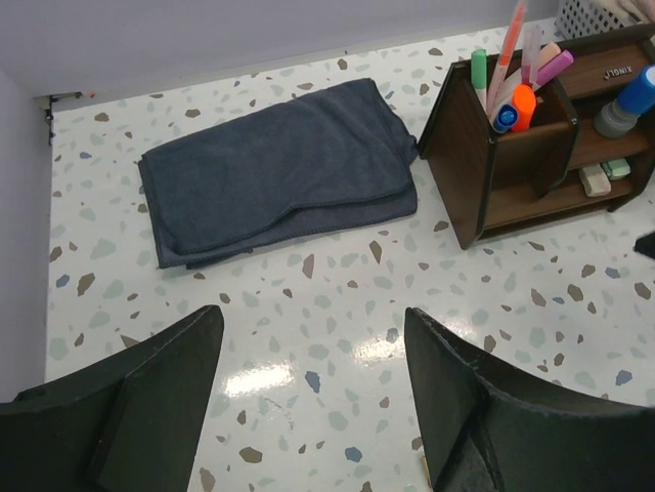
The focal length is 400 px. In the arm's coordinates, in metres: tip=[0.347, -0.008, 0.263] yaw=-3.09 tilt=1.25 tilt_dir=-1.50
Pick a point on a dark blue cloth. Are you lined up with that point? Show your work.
Dark blue cloth: pixel (317, 163)
Where the gripper would land, going straight down: (330, 380)
Gap right in the image ~ -0.016 m
Gap up in the image ~ 0.234 m
Image right, in the arm's axes = (cos(yaw), sin(yaw)) = (cos(-3.09), sin(-3.09)) = (-0.999, -0.052)
Image up, in the arm's axes = (-sin(yaw), cos(yaw)) = (0.052, -0.999)
Move = gap right * image right + gap up * image up = -0.016 * (-0.999, -0.052) + 0.234 * (0.052, -0.999) = (0.028, -0.233) m
New position = tip + move = (0.347, -0.008) + (0.028, -0.233) = (0.375, -0.241) m
Length of the move = sqrt(0.028**2 + (-0.233)**2) = 0.235 m
Lined up (within 0.02 m)? 0.235 >= 0.02, so no
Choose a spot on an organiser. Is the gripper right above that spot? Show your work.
Organiser: pixel (510, 181)
Where the gripper would land, going straight down: (330, 380)
Gap right in the image ~ 0.185 m
Gap up in the image ~ 0.189 m
Image right, in the arm's axes = (cos(yaw), sin(yaw)) = (cos(-3.09), sin(-3.09)) = (-0.999, -0.052)
Image up, in the arm's axes = (-sin(yaw), cos(yaw)) = (0.052, -0.999)
Move = gap right * image right + gap up * image up = 0.185 * (-0.999, -0.052) + 0.189 * (0.052, -0.999) = (-0.175, -0.198) m
New position = tip + move = (0.347, -0.008) + (-0.175, -0.198) = (0.172, -0.206) m
Length of the move = sqrt((-0.175)**2 + (-0.198)**2) = 0.264 m
Lined up (within 0.02 m)? 0.264 >= 0.02, so no
